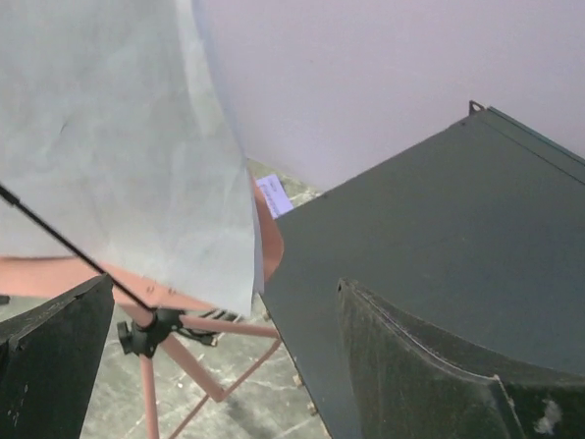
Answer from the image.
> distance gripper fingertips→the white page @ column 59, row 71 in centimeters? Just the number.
9.9
